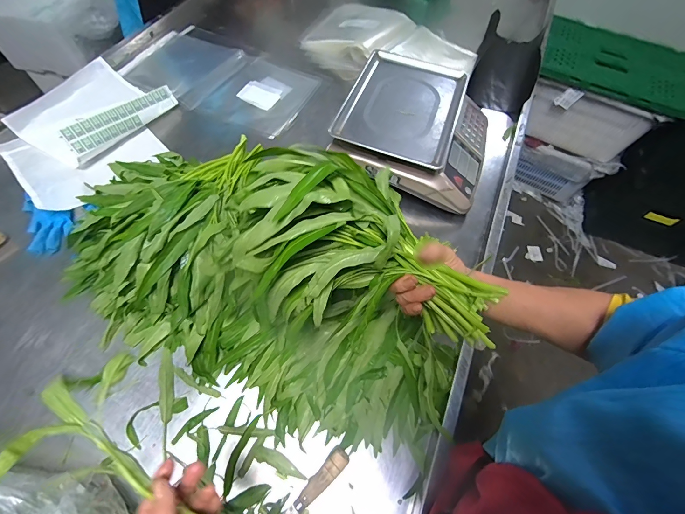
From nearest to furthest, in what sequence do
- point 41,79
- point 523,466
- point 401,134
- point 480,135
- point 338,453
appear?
point 523,466 → point 338,453 → point 401,134 → point 480,135 → point 41,79

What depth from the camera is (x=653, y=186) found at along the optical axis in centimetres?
141.3

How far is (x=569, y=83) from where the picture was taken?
1.276 metres

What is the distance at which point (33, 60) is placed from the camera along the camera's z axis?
4.966ft

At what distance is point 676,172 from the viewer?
1.323 metres

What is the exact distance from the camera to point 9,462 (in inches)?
10.63

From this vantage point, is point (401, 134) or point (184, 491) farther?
point (401, 134)

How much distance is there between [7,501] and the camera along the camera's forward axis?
334 mm

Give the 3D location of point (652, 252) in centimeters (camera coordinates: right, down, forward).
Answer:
(150.9, -2.3, 159.0)

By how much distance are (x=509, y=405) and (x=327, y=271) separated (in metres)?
1.220

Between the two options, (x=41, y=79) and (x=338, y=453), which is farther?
(x=41, y=79)

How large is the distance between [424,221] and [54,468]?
0.760 meters

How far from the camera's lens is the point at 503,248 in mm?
1569

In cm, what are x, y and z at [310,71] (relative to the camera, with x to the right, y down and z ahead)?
(-9.1, -52.8, 93.0)

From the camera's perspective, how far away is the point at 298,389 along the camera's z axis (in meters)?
0.516

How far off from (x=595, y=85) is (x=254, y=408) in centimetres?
159.5

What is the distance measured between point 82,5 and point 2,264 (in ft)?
4.440

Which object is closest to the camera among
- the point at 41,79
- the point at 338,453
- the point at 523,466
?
the point at 523,466

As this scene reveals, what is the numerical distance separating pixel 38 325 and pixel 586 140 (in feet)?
6.687

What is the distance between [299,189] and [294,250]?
6.6cm

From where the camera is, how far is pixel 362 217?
1.185 ft

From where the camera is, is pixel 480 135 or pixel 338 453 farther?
pixel 480 135

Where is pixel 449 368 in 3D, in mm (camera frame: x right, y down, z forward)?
(180, 189, 551)
